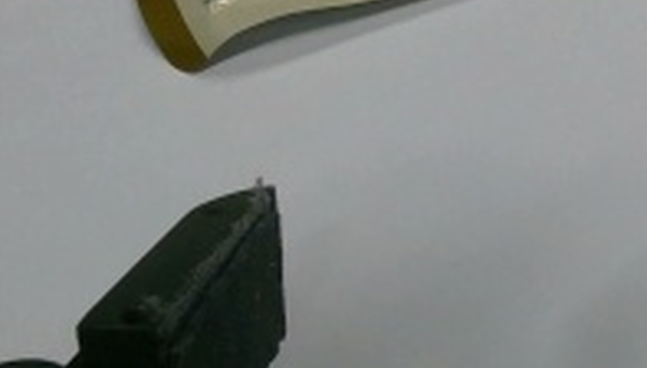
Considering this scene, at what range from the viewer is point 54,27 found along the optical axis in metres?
0.20

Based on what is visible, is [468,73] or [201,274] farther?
[468,73]

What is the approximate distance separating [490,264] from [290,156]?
5.4 cm

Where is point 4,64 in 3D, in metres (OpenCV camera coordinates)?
(-0.078, -0.030, 0.197)

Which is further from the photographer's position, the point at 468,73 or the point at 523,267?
the point at 468,73

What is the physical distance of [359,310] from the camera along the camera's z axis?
146 mm

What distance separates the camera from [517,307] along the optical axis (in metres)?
0.14

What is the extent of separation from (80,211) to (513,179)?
0.10 meters

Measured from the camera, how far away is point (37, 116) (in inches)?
7.30

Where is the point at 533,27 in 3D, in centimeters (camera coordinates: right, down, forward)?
(5.9, -4.4, 19.4)

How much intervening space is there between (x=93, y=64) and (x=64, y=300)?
68 mm

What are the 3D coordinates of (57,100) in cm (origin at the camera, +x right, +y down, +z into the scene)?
(-6.3, -2.0, 18.9)

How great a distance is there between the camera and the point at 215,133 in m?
0.18

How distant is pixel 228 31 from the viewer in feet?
0.62

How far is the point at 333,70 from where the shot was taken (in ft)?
0.62

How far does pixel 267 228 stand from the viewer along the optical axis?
0.313ft

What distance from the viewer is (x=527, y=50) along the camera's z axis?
18.8 cm

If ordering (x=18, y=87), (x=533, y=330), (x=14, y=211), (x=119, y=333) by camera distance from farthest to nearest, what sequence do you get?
(x=18, y=87) → (x=14, y=211) → (x=533, y=330) → (x=119, y=333)

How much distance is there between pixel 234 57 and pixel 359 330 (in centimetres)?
8.5

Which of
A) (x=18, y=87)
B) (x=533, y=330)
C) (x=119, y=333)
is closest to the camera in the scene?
(x=119, y=333)

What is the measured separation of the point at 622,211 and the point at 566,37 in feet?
0.20

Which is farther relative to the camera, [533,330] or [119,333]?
[533,330]

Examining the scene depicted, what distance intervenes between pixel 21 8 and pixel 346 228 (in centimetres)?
11.5
